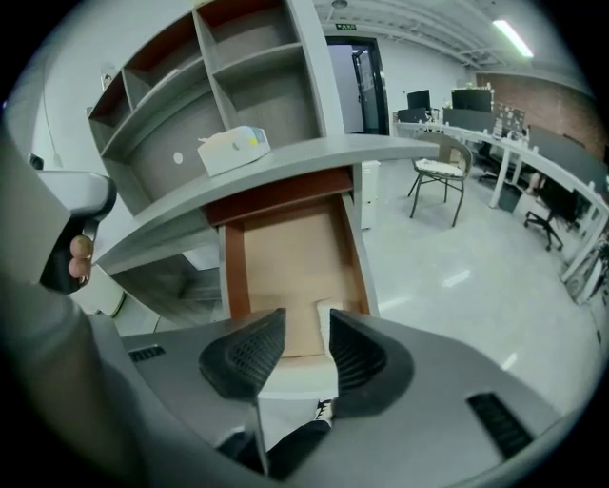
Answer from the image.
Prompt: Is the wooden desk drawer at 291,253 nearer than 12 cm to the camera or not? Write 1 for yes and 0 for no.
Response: 0

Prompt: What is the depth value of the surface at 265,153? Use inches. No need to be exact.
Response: 9

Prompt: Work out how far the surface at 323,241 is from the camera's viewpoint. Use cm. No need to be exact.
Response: 22

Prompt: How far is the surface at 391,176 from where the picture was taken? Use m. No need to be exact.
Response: 1.77

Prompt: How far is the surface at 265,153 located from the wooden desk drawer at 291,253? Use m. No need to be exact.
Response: 0.19

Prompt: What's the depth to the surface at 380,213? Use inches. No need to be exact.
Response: 47

